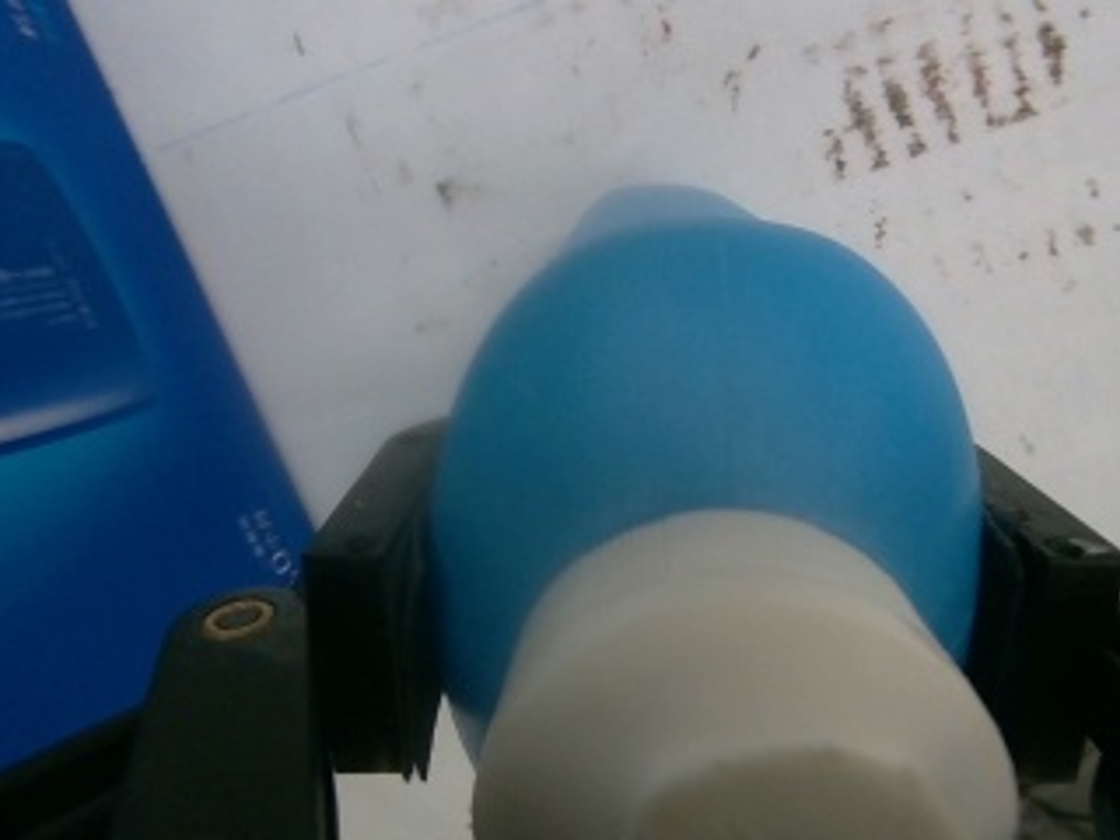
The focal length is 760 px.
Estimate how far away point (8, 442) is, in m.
0.151
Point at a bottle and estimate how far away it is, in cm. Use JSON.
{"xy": [705, 498], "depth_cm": 7.3}
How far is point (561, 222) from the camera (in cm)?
23.1
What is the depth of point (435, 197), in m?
0.230
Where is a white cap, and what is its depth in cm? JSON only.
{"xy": [740, 701], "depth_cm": 5.1}
